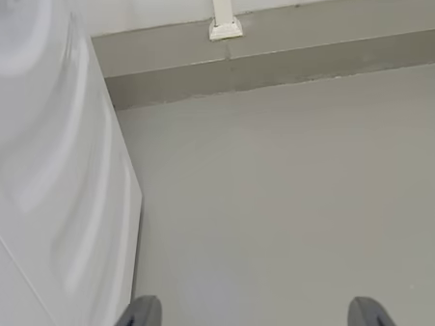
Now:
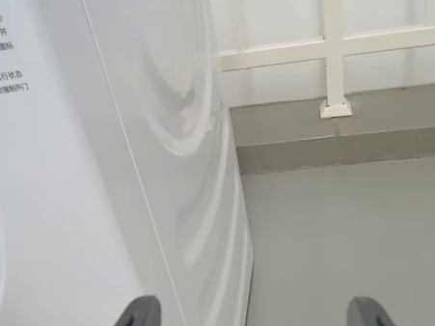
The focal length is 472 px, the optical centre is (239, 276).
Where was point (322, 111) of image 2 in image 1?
[211, 32]
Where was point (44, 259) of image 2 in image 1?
out of view
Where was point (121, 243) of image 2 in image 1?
out of view
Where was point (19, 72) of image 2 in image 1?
out of view
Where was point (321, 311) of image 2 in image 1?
[216, 249]
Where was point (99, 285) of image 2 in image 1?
out of view
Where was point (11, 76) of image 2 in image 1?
out of view
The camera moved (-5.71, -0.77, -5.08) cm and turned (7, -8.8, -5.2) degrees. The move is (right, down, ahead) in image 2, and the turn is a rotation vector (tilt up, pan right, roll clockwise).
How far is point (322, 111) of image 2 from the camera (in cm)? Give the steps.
Same point in image 1: (211, 32)
Lens distortion: small
Without the rotation = (211, 32) rotated by (-7, 8.8, 5.2) degrees = (302, 102)
Disparity in x = 302 - 322 = -20 px
Pixels from centre = 302 - 239 = 63 px
Depth = (focal length * move right - pixels from centre * move ahead) / disparity = (472 * (-5.71) - 63 * (-5.08)) / (-20) = (-2695.12 - (-320.04)) / (-20) = -2375.08 / (-20) = 118.8 cm
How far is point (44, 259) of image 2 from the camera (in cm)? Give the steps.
Same point in image 1: out of view, so can't triangulate
Depth ~ 32.2 cm
